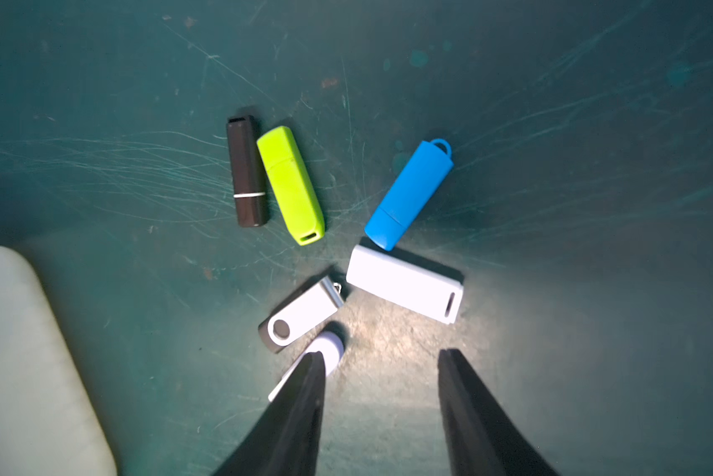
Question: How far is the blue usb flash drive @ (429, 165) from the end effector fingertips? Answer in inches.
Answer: 3.3 inches.

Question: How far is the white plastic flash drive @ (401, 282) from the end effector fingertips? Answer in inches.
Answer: 2.1 inches.

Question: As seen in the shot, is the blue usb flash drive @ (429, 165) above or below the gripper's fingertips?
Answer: Above.

